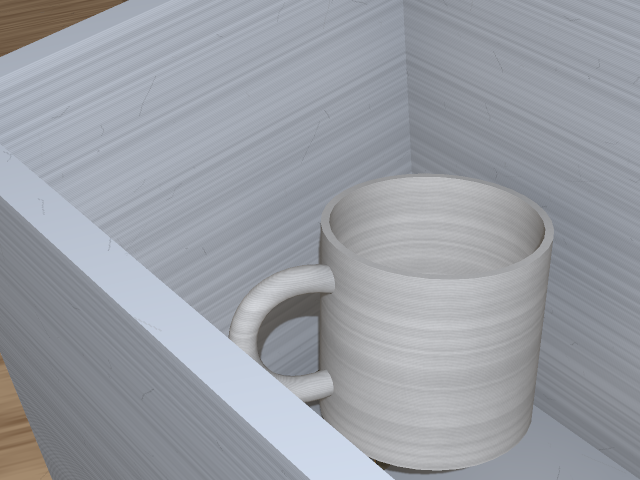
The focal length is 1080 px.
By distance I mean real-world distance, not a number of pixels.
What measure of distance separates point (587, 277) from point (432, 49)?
10.6cm

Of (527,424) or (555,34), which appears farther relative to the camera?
(527,424)

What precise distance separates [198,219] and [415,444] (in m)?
0.113

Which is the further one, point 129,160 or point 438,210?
point 438,210

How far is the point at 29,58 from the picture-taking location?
12.91 inches

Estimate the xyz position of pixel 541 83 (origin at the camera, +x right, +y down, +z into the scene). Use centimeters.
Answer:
(7.8, -5.5, 38.1)

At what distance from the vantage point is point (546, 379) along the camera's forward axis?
46.8 centimetres

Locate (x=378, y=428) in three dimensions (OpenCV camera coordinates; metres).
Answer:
(0.021, 0.066, 0.380)

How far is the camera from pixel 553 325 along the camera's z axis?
44.5cm

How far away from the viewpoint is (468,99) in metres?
0.417

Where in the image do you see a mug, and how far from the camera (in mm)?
[421,332], 356 mm

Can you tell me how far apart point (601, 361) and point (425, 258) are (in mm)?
81

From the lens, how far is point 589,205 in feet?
1.287

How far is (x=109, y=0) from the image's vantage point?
2.748ft

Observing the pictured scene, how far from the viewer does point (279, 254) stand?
0.440m

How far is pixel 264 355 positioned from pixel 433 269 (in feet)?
0.275

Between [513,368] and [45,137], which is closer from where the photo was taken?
[45,137]

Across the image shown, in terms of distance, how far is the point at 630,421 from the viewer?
0.436m
